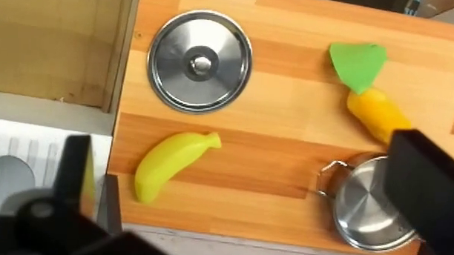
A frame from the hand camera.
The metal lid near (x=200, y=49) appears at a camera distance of 50.0cm.
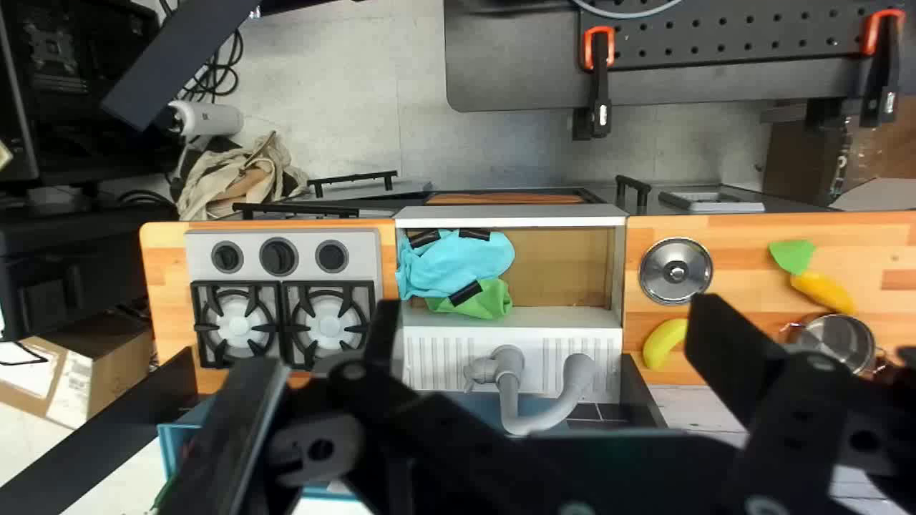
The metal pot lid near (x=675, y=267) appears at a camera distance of 72.8cm.
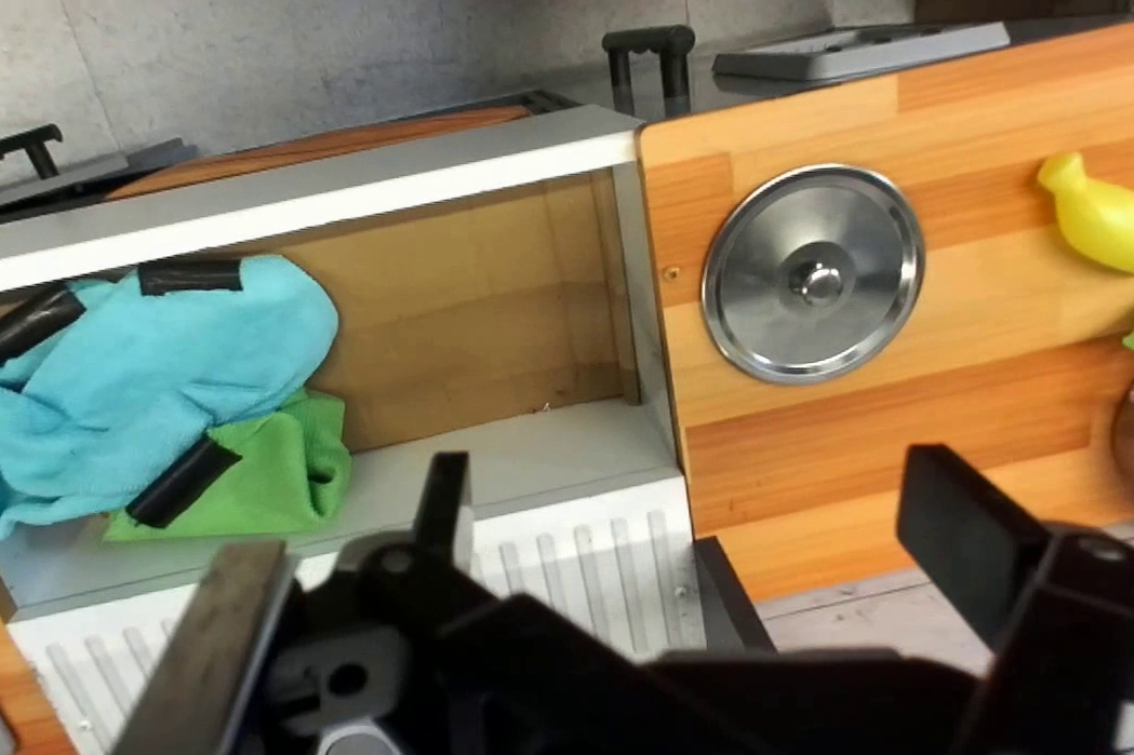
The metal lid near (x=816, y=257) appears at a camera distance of 34.1cm.
